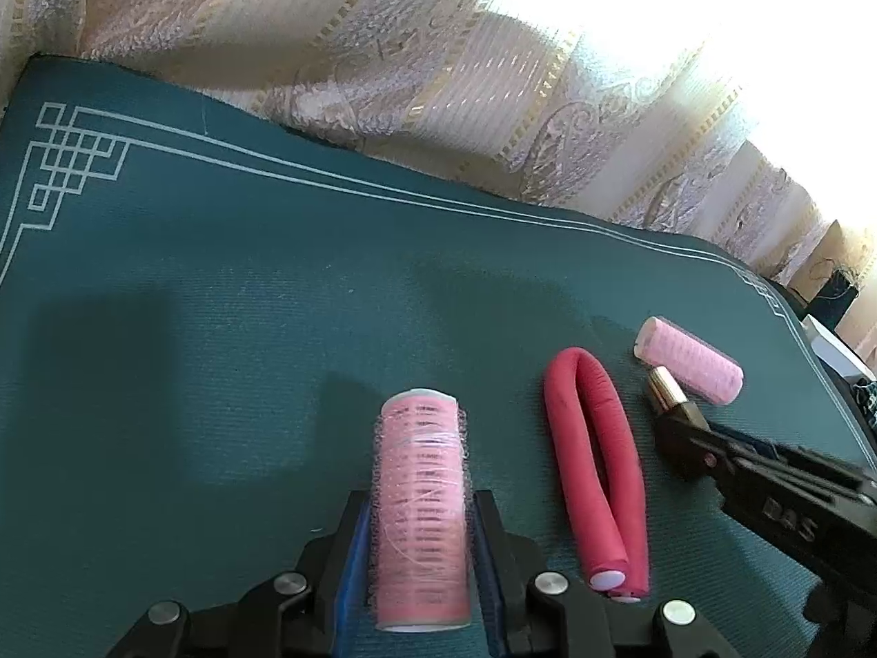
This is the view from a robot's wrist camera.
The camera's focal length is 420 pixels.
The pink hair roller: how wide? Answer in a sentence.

It's about 25 millimeters across.

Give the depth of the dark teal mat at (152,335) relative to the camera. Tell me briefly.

Approximately 161 millimeters.

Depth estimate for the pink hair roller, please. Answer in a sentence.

It's roughly 106 millimeters from the lens.

